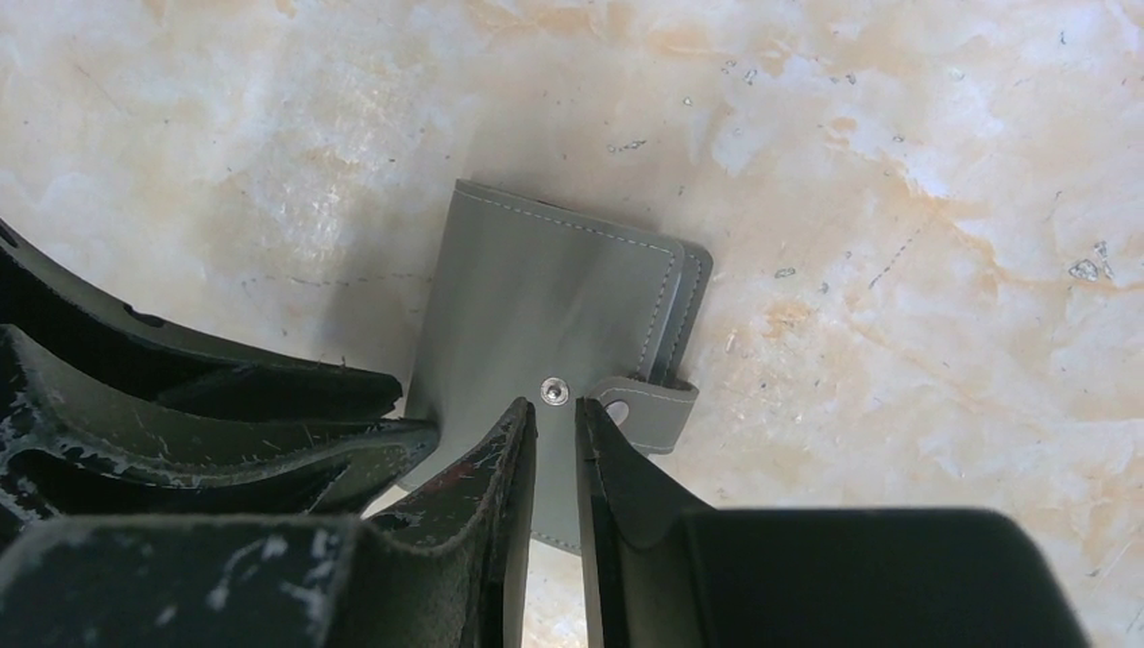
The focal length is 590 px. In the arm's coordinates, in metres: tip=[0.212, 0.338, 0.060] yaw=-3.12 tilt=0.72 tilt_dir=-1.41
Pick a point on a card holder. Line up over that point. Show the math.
Card holder: pixel (565, 297)
Where the gripper would land: (567, 385)
Error right in the image ≈ 0.000 m
Error up in the image ≈ 0.026 m
Image right, in the arm's axes = (cos(yaw), sin(yaw)) = (cos(-3.12), sin(-3.12)) = (-1.000, -0.022)
Image up, in the arm's axes = (-sin(yaw), cos(yaw)) = (0.022, -1.000)
Move = error right · image right + error up · image up = 0.000 · (-1.000, -0.022) + 0.026 · (0.022, -1.000) = (0.001, -0.026) m
Target = tip + move = (0.212, 0.338) + (0.001, -0.026) = (0.213, 0.312) m
Distance to move = √(0.001² + (-0.026)²) = 0.026 m
Lined up before moving (within 0.02 m)? 0.026 ≥ 0.02, so no
